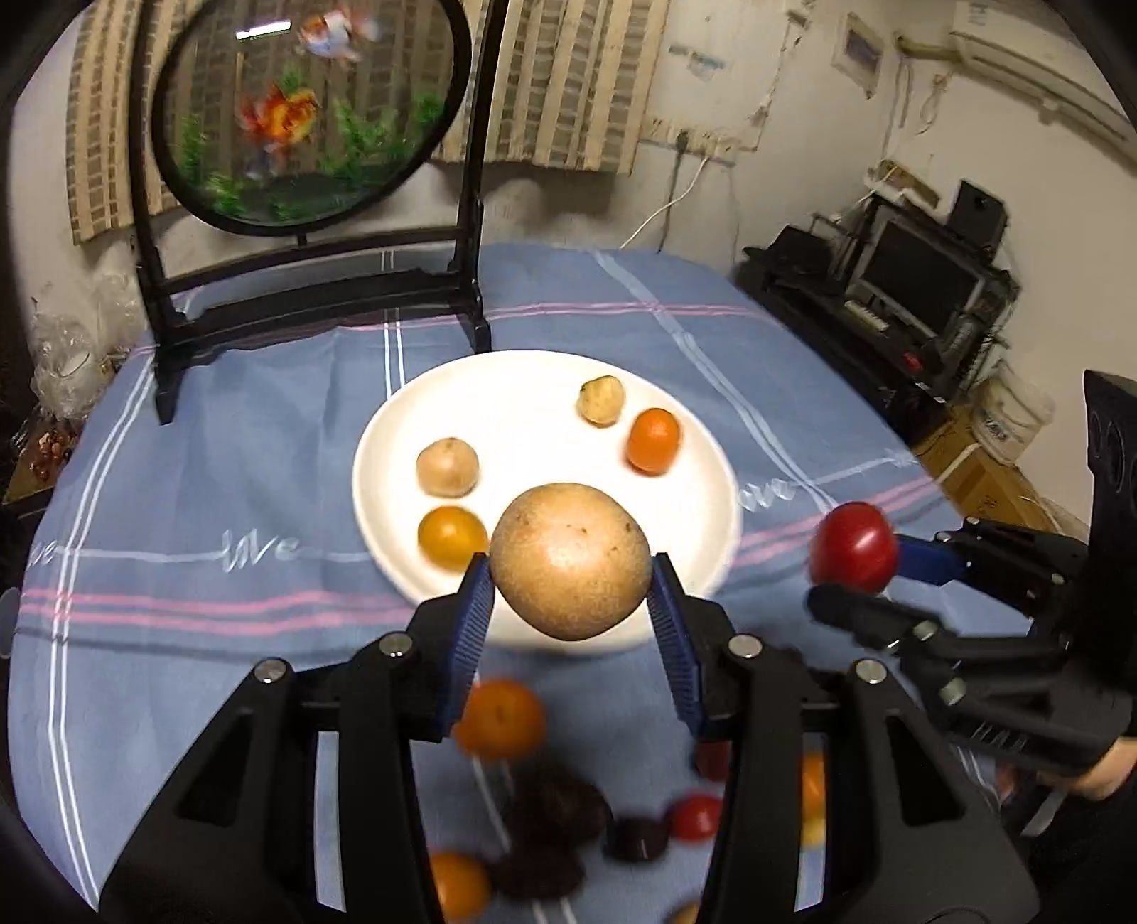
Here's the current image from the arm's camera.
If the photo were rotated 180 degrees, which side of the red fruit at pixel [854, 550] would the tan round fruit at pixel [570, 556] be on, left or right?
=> right
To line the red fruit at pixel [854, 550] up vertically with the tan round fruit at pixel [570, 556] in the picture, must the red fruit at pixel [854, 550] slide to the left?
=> yes
